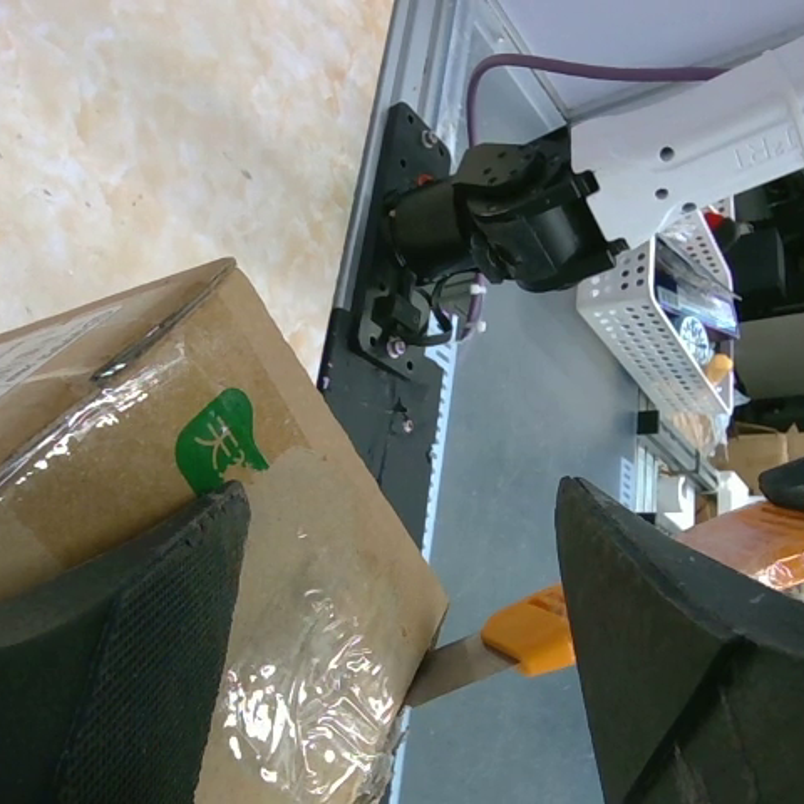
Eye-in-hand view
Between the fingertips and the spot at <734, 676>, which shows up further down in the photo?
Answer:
the spot at <734, 676>
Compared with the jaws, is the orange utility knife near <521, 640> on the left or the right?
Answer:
right
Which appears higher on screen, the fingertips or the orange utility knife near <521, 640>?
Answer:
the fingertips
